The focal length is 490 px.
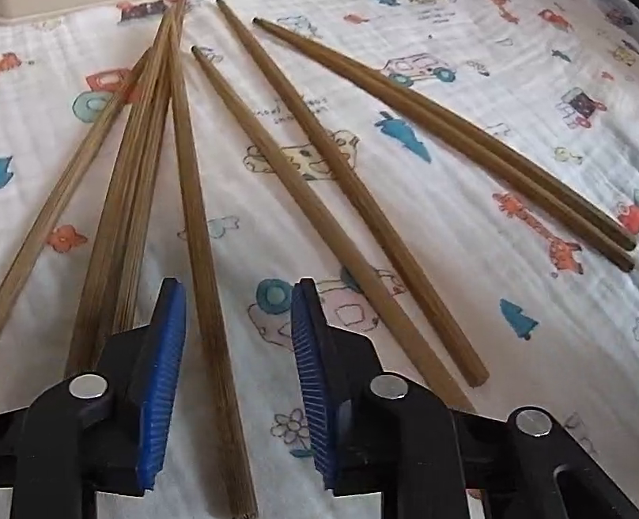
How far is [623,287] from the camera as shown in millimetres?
199

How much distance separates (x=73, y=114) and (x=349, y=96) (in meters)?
0.129

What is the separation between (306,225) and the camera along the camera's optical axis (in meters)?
0.177

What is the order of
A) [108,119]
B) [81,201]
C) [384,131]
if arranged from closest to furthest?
[81,201], [108,119], [384,131]

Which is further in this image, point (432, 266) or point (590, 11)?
point (590, 11)

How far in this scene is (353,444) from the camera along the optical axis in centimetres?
7.6

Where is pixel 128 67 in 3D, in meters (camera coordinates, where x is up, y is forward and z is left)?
(0.090, 0.205, 0.090)

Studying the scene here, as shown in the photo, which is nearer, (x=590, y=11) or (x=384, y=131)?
(x=384, y=131)

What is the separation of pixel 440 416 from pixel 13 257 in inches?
5.48

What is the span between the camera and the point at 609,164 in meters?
0.251

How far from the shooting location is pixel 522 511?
0.062m

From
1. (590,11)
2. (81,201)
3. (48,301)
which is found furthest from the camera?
(590,11)

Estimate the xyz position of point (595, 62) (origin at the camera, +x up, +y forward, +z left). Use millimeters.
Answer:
(147, 333, -236)

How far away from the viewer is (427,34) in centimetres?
28.5

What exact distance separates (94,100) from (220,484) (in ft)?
0.537

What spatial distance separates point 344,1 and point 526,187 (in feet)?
0.567

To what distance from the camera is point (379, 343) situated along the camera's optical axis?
157 millimetres

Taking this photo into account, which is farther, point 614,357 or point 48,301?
point 614,357

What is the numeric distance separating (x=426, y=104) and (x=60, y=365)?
0.197m

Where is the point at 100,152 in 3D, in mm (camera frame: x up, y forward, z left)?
(41, 174, 86)

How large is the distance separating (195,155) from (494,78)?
0.194 m

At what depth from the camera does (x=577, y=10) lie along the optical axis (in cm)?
40.6

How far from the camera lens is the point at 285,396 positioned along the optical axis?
0.141 meters
